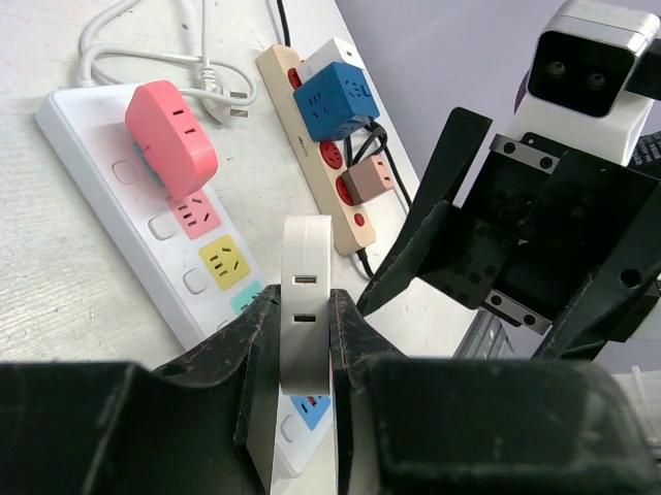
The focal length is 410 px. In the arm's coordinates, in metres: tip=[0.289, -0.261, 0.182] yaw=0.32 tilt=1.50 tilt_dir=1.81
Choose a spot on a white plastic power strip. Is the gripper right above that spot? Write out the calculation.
White plastic power strip: at (168, 252)
Going straight down, the gripper lands at: (111, 379)
Offset right in the image ≈ 0.001 m
Offset up in the image ≈ 0.077 m
Image right, in the arm's axes = (cos(yaw), sin(yaw)) = (cos(0.32), sin(0.32)) = (0.949, 0.315)
Image up, in the arm's axes = (-sin(yaw), cos(yaw)) = (-0.315, 0.949)
Move = offset right × image right + offset up × image up = 0.001 × (0.949, 0.315) + 0.077 × (-0.315, 0.949) = (-0.023, 0.073) m
Goal = tip + move = (0.289, -0.261) + (-0.023, 0.073) = (0.266, -0.188) m
Length of the move = √((-0.023)² + 0.073²) = 0.077 m
Lined up (within 0.02 m)? 0.077 ≥ 0.02, so no
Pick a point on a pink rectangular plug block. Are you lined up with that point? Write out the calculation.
Pink rectangular plug block: at (178, 150)
Going straight down, the gripper lands at: (111, 379)
Offset right in the image ≈ -0.030 m (as if seen from straight overhead; perspective puts the point's pixel right of the landing spot)
Offset up in the image ≈ 0.112 m
Image right, in the arm's axes = (cos(yaw), sin(yaw)) = (cos(0.32), sin(0.32)) = (0.949, 0.315)
Image up, in the arm's axes = (-sin(yaw), cos(yaw)) = (-0.315, 0.949)
Move = offset right × image right + offset up × image up = -0.030 × (0.949, 0.315) + 0.112 × (-0.315, 0.949) = (-0.064, 0.097) m
Goal = tip + move = (0.289, -0.261) + (-0.064, 0.097) = (0.225, -0.164) m
Length of the move = √((-0.064)² + 0.097²) = 0.116 m
Lined up (within 0.02 m)? 0.116 ≥ 0.02, so no
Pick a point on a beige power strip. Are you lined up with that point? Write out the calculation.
Beige power strip: at (354, 234)
Going straight down, the gripper lands at: (111, 379)
Offset right in the image ≈ 0.195 m
Offset up in the image ≈ 0.191 m
Image right, in the arm's axes = (cos(yaw), sin(yaw)) = (cos(0.32), sin(0.32)) = (0.949, 0.315)
Image up, in the arm's axes = (-sin(yaw), cos(yaw)) = (-0.315, 0.949)
Move = offset right × image right + offset up × image up = 0.195 × (0.949, 0.315) + 0.191 × (-0.315, 0.949) = (0.125, 0.243) m
Goal = tip + move = (0.289, -0.261) + (0.125, 0.243) = (0.414, -0.018) m
Length of the move = √(0.125² + 0.243²) = 0.273 m
Lined up (within 0.02 m)? 0.273 ≥ 0.02, so no
